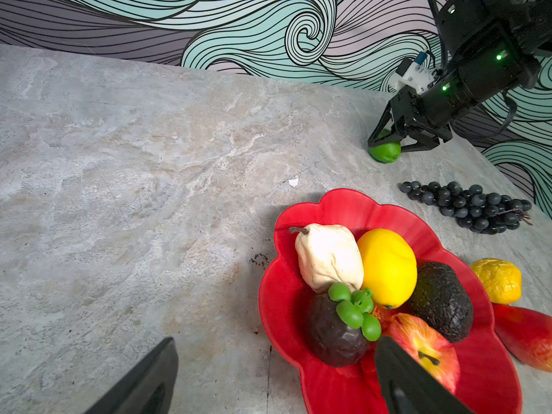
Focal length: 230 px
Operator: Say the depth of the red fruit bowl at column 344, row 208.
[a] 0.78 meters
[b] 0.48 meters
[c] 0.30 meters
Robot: c
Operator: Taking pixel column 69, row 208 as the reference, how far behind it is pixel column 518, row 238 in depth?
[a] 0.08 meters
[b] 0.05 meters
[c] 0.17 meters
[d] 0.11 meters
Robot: c
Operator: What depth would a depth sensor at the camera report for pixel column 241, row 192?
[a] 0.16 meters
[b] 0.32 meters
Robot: b
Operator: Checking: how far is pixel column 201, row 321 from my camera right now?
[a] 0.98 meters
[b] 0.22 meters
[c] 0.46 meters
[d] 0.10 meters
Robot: b
